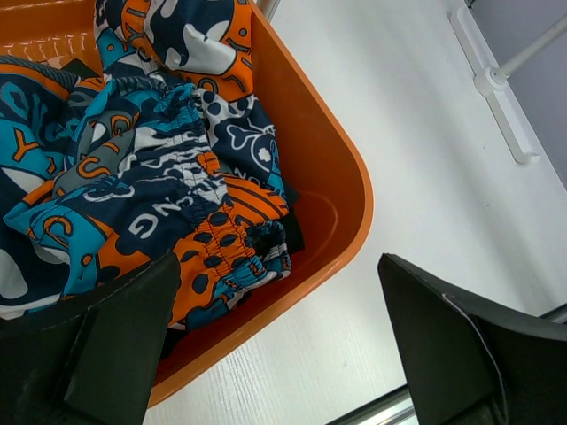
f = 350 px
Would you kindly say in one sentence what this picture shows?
It shows a gripper's view of an orange container with crumpled, brightly patterned fabric inside, on a white surface.
Please check if the fingers are aligned to the point near (151,177) within 1 inch. Return JSON.
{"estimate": false}
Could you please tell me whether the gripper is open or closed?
It is open.
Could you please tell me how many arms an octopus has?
Eight arms.
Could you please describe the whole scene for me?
An orange bin holding colourful patterned fabric in navy, teal, orange and white sits on a white surface. Two dark gripper fingers reach in from the bottom of the view. A white fixture is at the upper right, next to a greyish-purple area.
please estimate depth for the point near (151,177)
I need it in inches. Return JSON.
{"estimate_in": 8.1}
